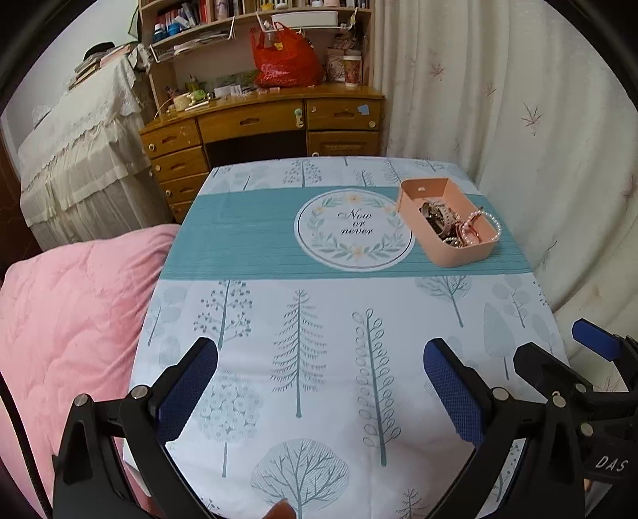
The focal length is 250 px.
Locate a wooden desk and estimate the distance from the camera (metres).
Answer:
(271, 127), 0.943 metres

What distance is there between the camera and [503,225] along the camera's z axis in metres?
0.404

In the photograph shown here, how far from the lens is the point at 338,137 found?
0.999 metres

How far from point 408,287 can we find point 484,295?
0.420 ft

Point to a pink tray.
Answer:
[414,199]

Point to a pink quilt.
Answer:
(71,311)

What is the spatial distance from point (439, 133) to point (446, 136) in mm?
34

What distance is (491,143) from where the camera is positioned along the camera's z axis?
44.1 cm

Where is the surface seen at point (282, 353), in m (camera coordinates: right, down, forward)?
(-0.040, 0.097, 0.274)

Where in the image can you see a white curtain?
[538,139]

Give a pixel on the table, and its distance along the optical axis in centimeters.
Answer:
(278, 319), 30.2 centimeters

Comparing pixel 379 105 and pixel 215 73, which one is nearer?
pixel 379 105

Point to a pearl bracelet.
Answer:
(488, 223)

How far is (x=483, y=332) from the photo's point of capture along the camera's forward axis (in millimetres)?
272

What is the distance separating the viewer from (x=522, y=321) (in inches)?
10.73

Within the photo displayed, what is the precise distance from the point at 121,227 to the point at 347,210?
4.711ft

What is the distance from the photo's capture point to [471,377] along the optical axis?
0.240ft

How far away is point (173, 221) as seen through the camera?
133.4 cm

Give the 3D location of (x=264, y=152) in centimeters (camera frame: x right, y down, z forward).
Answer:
(-26.3, -58.1, 109.2)

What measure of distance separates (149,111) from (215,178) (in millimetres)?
1043

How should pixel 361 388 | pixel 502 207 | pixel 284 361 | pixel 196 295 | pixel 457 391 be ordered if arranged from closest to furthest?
pixel 457 391
pixel 361 388
pixel 284 361
pixel 196 295
pixel 502 207

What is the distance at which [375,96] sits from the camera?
0.840 meters

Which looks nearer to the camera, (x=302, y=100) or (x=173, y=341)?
(x=173, y=341)
